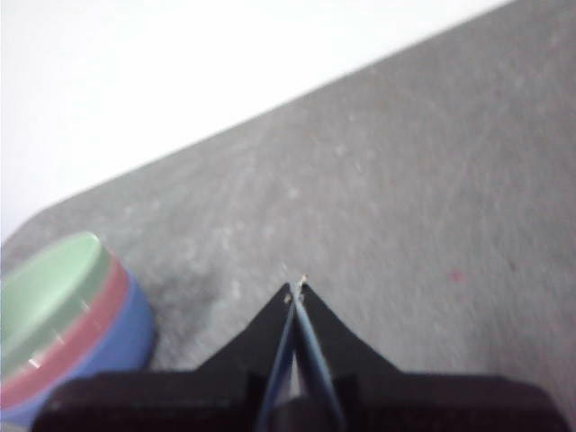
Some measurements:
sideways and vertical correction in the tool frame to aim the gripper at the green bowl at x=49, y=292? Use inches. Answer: left: 9.4 inches and down: 5.6 inches
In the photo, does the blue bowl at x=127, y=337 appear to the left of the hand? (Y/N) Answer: Y
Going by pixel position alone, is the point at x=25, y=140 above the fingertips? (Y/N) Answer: Y
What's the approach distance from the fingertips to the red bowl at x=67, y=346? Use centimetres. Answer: 12.0 centimetres
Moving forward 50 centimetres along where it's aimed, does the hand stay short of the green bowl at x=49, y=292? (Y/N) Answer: N
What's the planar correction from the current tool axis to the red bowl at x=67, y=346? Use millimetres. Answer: left: 160 millimetres and down: 118 millimetres
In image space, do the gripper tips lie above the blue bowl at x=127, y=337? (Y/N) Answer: Y
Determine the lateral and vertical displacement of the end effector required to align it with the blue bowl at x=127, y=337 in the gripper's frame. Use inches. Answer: left: 5.2 inches and down: 5.4 inches
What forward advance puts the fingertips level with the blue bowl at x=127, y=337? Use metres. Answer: 0.153 metres
